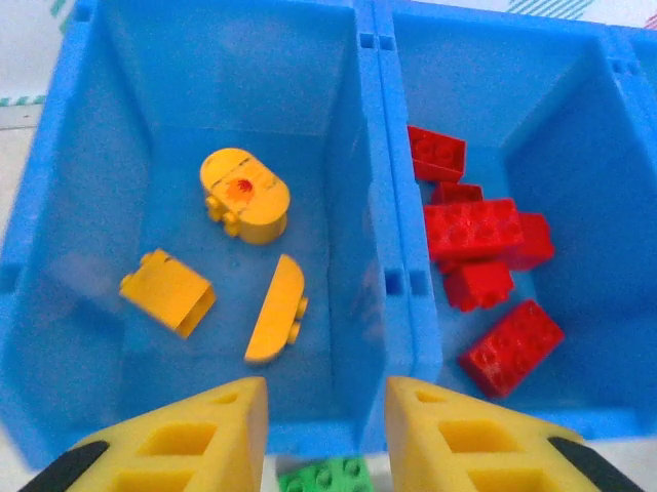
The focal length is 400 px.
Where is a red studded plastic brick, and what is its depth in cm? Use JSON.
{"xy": [524, 338], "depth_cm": 25.4}
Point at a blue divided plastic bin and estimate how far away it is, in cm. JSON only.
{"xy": [162, 84], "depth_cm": 24.9}
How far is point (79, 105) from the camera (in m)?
0.180
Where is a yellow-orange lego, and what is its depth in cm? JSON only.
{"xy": [247, 197], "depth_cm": 25.2}
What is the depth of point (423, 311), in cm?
15.6
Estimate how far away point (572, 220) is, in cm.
26.1
